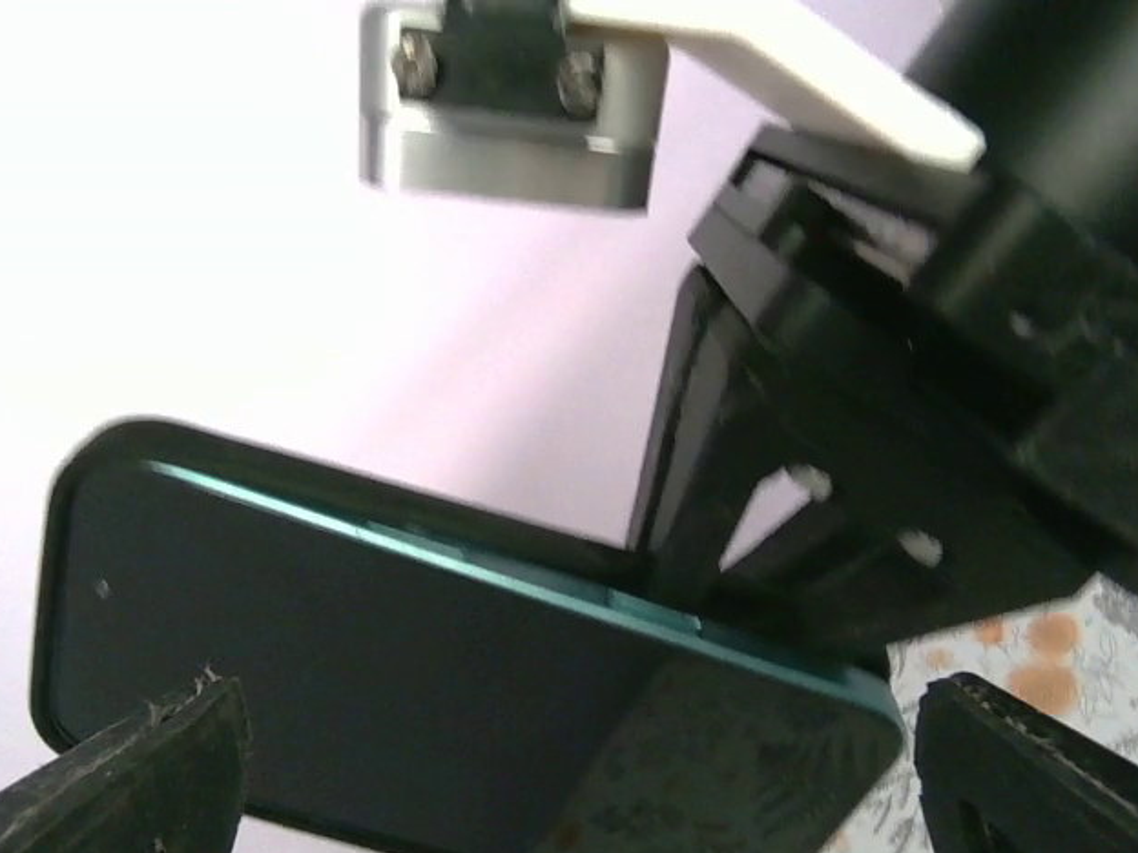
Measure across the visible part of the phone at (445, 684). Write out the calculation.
Physical span ≈ 14.7 cm
Opposite edges: (42, 570), (857, 802)
Span in pixels = √((857 - 42)² + (802 - 570)²) = 847 px
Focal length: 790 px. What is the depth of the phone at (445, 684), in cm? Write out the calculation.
Depth = focal length · physical span / span in pixels = 790 · 14.7 / 847 = 13.7 cm
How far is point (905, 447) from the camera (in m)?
0.106
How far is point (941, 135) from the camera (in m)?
0.098
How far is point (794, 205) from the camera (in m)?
0.113
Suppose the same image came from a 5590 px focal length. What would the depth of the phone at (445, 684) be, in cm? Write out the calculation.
Depth = focal length · physical span / span in pixels = 5590 · 14.7 / 847 = 97.0 cm
